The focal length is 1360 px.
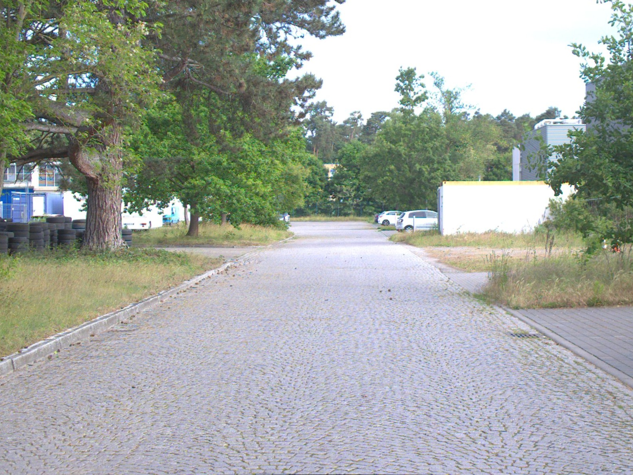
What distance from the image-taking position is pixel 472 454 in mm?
8831

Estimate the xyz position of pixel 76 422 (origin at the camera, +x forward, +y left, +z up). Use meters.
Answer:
(10.07, 1.78, -1.36)

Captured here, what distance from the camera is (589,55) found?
24301 millimetres

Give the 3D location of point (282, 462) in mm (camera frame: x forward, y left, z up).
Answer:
(8273, 209, -1361)

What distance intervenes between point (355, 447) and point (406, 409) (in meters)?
1.83

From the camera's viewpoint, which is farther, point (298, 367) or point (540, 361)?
point (540, 361)

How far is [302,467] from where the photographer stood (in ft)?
26.8

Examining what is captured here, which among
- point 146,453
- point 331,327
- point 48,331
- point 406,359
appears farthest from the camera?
point 331,327

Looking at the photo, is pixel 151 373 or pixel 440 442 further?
pixel 151 373

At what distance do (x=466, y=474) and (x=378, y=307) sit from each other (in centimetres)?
1399

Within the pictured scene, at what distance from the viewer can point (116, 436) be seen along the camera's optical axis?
31.1ft

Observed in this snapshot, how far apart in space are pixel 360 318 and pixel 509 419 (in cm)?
966

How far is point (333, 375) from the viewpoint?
12.9m

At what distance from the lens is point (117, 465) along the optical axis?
8340 millimetres

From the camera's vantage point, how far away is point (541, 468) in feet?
27.4

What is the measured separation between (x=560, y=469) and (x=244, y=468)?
6.42 feet

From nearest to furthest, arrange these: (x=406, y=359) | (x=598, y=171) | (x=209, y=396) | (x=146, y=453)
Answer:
(x=146, y=453) → (x=209, y=396) → (x=406, y=359) → (x=598, y=171)

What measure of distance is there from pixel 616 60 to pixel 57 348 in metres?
13.4

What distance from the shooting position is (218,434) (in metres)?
9.30

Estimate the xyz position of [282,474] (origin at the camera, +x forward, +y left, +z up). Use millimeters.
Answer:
(7968, 202, -1383)

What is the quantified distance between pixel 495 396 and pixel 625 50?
14.4 metres

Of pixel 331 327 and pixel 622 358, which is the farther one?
pixel 331 327

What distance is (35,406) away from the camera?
1121cm
